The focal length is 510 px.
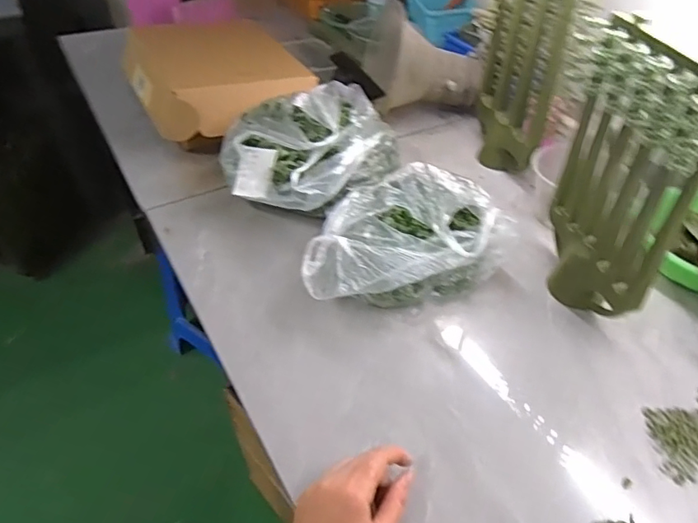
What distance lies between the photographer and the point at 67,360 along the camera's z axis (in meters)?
1.882

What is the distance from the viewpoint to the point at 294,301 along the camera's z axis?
2.183 feet

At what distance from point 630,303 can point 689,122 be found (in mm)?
220

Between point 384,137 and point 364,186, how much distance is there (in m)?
0.091

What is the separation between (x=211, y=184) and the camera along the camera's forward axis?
34.34 inches

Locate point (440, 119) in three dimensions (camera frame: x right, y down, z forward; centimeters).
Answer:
(19.3, -29.7, 103.7)

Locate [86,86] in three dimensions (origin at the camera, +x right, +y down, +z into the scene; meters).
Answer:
(-0.528, -0.360, 1.096)

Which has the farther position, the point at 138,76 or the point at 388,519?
the point at 138,76

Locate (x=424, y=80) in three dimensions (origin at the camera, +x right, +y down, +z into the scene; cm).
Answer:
(14.3, -33.8, 92.7)

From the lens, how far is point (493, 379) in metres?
0.560

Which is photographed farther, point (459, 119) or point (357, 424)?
point (459, 119)

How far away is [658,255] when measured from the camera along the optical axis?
502 millimetres

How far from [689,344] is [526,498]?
311 mm

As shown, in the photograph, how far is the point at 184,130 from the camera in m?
0.866

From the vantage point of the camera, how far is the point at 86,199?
1.777m

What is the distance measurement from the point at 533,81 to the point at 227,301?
1.828 ft

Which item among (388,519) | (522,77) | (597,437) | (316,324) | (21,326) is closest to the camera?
(388,519)

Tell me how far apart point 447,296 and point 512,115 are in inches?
15.03

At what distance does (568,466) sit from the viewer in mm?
488

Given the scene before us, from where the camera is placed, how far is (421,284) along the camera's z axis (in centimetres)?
63.8

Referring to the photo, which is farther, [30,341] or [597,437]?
[30,341]

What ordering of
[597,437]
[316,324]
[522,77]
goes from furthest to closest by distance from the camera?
1. [522,77]
2. [316,324]
3. [597,437]

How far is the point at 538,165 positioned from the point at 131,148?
0.678 meters
